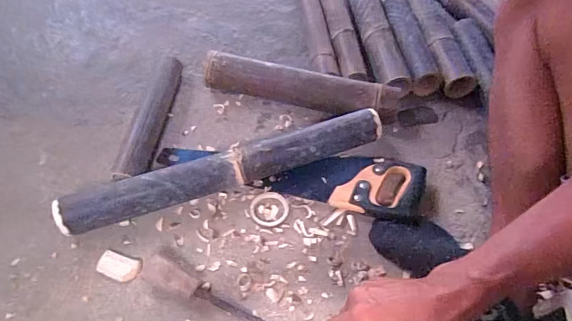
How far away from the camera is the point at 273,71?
2.499ft

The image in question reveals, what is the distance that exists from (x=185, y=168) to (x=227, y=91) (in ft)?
0.781

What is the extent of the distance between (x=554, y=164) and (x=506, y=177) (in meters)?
0.051

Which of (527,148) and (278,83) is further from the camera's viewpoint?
(278,83)

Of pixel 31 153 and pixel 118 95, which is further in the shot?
pixel 118 95

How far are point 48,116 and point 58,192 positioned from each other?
190 mm

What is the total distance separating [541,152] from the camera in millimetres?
427

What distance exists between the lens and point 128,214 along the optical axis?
618 millimetres

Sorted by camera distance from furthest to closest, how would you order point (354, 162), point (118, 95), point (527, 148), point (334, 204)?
point (118, 95), point (354, 162), point (334, 204), point (527, 148)

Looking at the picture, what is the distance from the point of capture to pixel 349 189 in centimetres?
65.2

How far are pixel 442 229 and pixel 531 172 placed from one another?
0.213 m

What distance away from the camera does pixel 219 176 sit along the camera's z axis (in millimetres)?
637

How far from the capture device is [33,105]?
79.7 centimetres

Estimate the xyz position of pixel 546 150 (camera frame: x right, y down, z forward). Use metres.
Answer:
(0.279, -0.010, 0.424)

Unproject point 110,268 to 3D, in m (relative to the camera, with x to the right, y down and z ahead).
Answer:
(-0.262, 0.161, 0.592)

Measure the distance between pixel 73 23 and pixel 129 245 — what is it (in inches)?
23.63

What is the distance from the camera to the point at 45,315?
1.827 feet

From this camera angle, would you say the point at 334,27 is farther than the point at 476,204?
Yes

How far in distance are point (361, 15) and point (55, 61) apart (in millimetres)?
671

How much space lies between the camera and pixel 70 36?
89.7 centimetres

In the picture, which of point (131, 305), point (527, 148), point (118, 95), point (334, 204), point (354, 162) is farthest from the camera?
point (118, 95)

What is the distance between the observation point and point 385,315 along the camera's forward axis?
36.5cm

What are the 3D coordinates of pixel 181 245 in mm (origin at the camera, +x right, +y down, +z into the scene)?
(-165, 134, 625)
